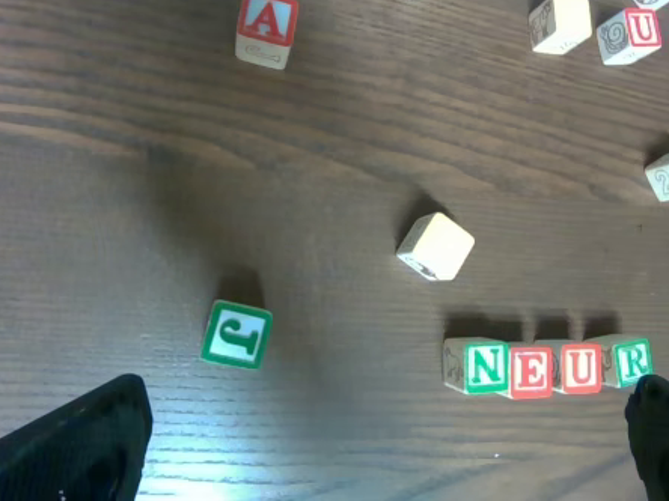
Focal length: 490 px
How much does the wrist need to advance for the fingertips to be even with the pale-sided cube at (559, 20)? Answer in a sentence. In the gripper's forward direction, the gap from the tips to the pale-sided cube at (559, 20) measures 29.3 centimetres.
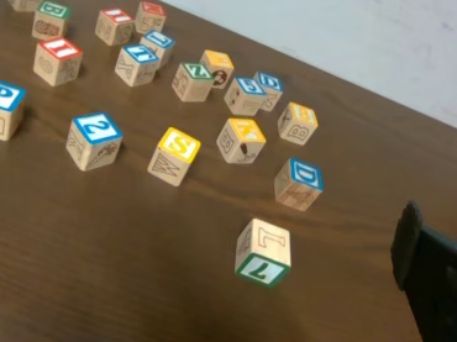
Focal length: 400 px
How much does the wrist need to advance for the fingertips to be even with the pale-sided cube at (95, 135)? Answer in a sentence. In the gripper's forward direction, the gap from the tips to the pale-sided cube at (95, 135) measures 19.4 centimetres.
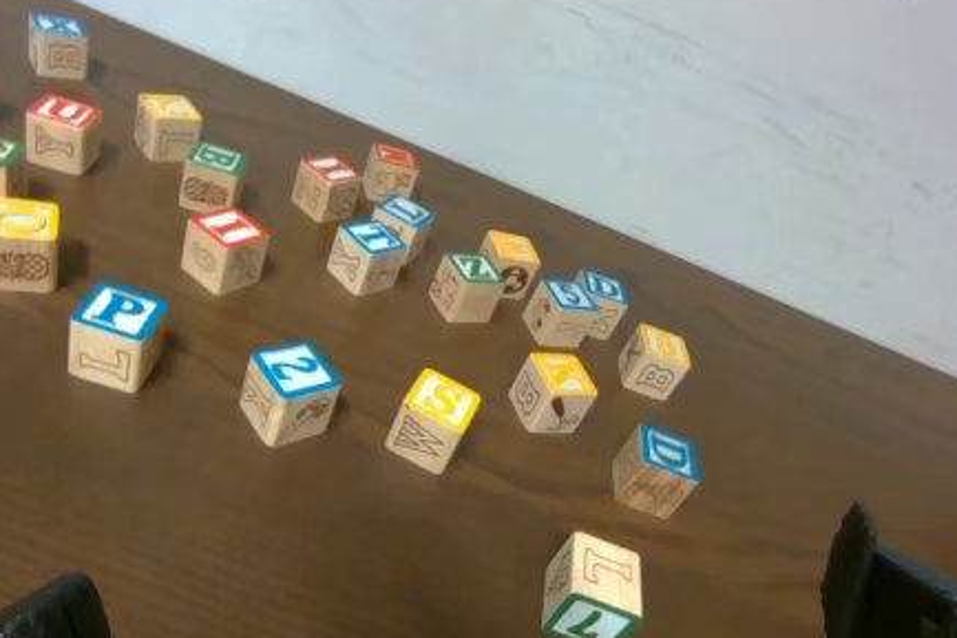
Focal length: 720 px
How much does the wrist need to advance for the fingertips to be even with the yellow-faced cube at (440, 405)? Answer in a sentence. In the gripper's forward direction, the gap from the tips to the yellow-faced cube at (440, 405) measures 21.0 centimetres.
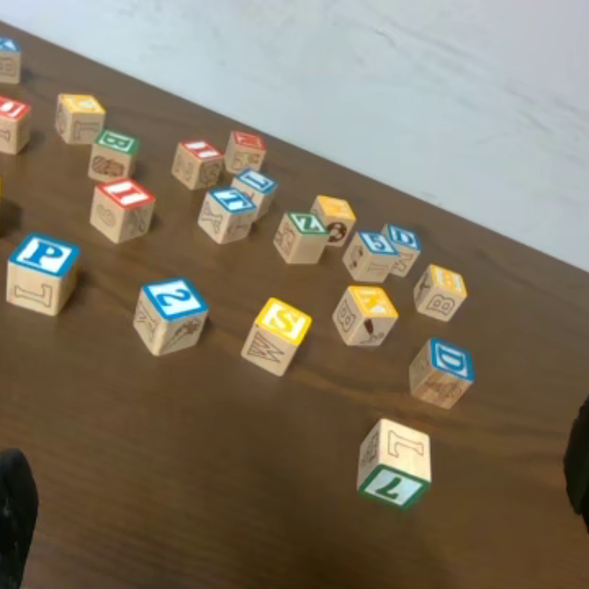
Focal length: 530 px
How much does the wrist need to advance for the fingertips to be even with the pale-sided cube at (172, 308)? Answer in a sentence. In the gripper's forward direction, the gap from the tips to the pale-sided cube at (172, 308) measures 19.4 centimetres.
